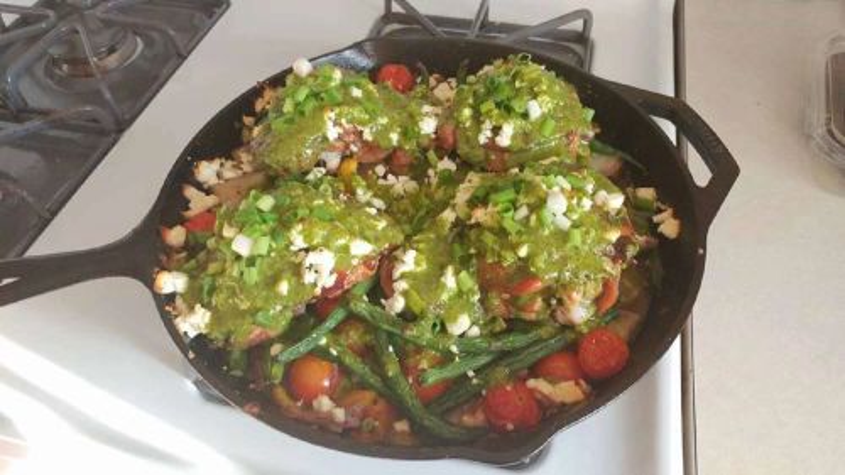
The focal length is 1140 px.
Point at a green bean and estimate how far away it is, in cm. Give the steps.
Location: (447, 338)
Edge pixels: (350, 308), (550, 335)
Apparent size = √((550 − 350)² + (335 − 308)²) = 202 px
Real size ≈ 10.9 cm
Depth = focal length × real size ÷ apparent size = 1140 × 10.9 ÷ 202 = 61.5 cm
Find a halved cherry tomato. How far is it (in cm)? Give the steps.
Location: (511, 408)
Edge pixels: (484, 399), (539, 414)
Apparent size = √((539 − 484)² + (414 − 399)²) = 57 px
Real size ≈ 3.0 cm
Depth = focal length × real size ÷ apparent size = 1140 × 3.0 ÷ 57 = 60.0 cm
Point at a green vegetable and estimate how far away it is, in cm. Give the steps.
Location: (499, 372)
Edge pixels: (430, 409), (573, 333)
Apparent size = √((573 − 430)² + (409 − 333)²) = 162 px
Real size ≈ 8.7 cm
Depth = focal length × real size ÷ apparent size = 1140 × 8.7 ÷ 162 = 61.2 cm
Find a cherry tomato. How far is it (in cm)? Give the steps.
Location: (370, 413)
Edge pixels: (348, 393), (389, 431)
Apparent size = √((389 − 348)² + (431 − 393)²) = 56 px
Real size ≈ 3.0 cm
Depth = focal length × real size ÷ apparent size = 1140 × 3.0 ÷ 56 = 61.1 cm
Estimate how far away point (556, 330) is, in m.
0.623
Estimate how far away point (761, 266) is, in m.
0.681
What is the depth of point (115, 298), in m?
0.674
